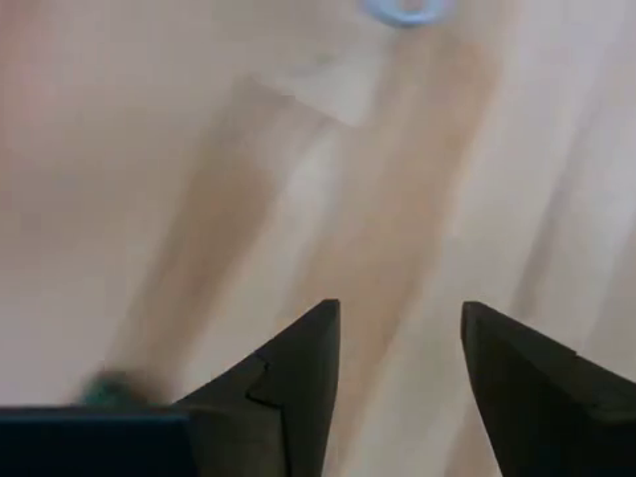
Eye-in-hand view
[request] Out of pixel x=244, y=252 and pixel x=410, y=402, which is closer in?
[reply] Pixel x=244, y=252
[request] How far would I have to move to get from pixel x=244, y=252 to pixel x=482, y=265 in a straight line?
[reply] 9.0 cm
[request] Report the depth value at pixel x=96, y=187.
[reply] 12.6 cm
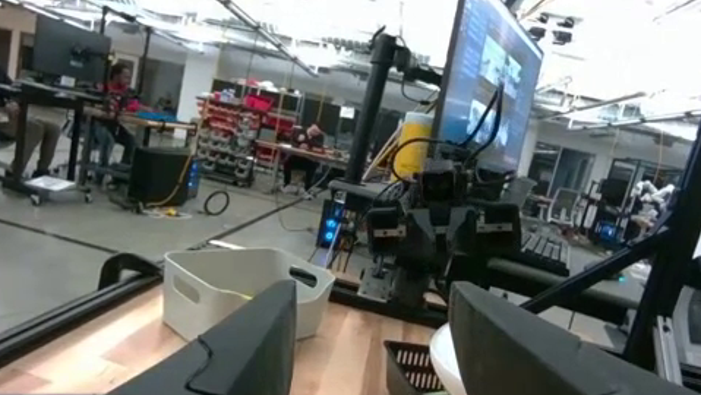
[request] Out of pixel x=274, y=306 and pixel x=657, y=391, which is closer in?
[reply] Pixel x=657, y=391
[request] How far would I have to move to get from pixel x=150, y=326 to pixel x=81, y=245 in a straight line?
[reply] 230.1 cm
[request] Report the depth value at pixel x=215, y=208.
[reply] 342.6 cm
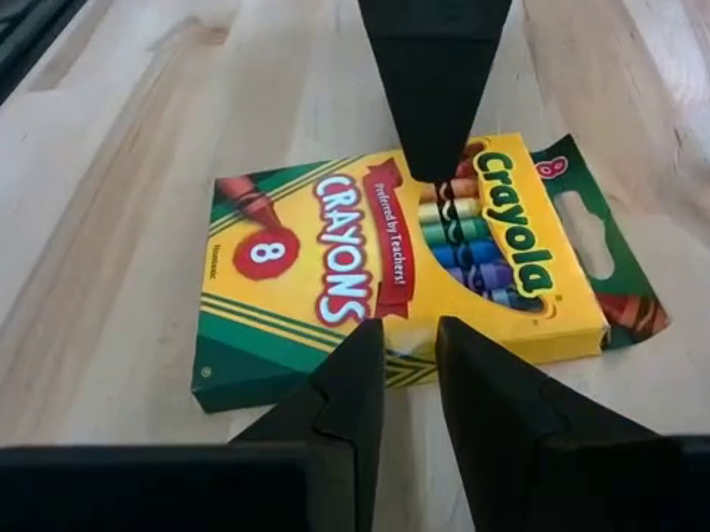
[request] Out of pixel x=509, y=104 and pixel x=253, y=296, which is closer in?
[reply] Pixel x=253, y=296
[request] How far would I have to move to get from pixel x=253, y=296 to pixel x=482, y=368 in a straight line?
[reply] 6.8 cm
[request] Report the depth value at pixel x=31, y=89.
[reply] 21.1 cm
